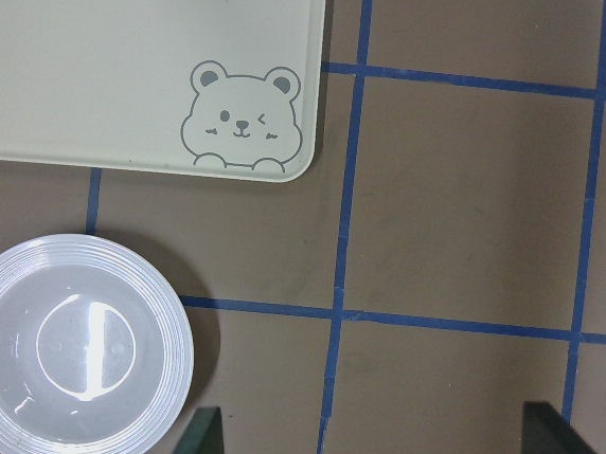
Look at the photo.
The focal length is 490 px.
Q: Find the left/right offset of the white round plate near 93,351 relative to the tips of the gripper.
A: About 245 millimetres left.
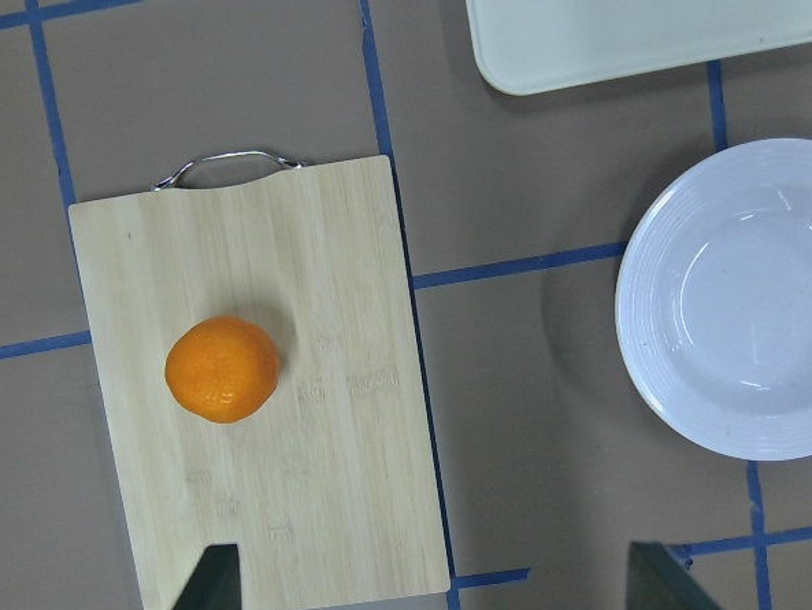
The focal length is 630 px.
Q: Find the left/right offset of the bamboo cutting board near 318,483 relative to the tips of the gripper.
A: About 62 millimetres left.
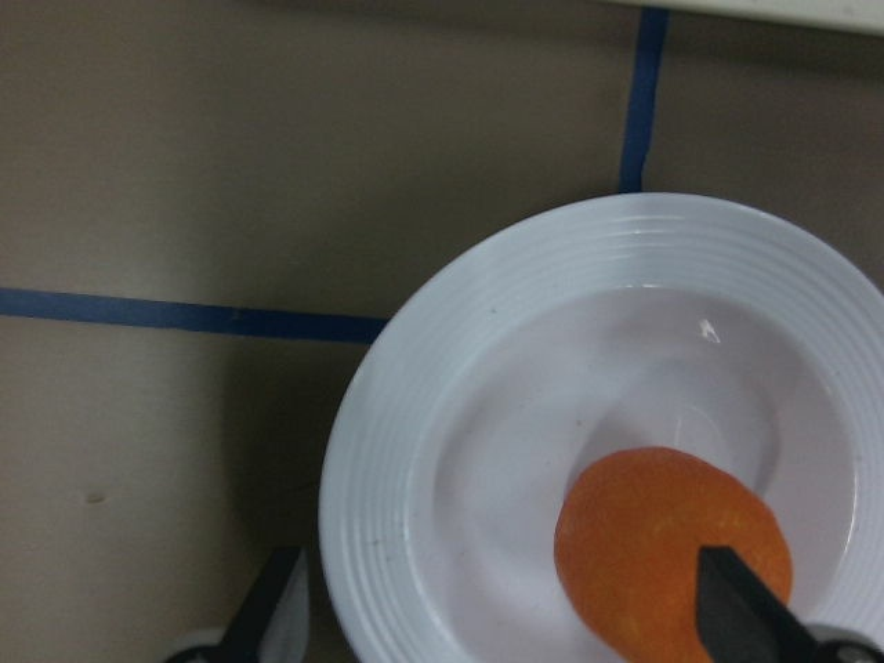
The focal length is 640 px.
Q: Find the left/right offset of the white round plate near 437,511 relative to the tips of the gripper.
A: About 17 millimetres left.
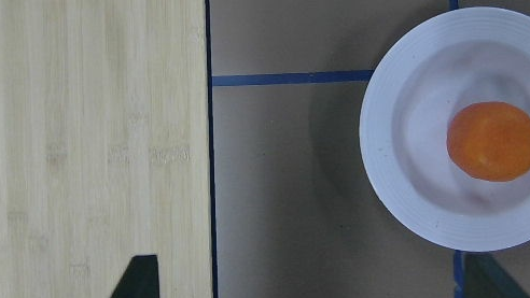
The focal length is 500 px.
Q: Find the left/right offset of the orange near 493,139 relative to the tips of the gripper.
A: About 174 millimetres right.
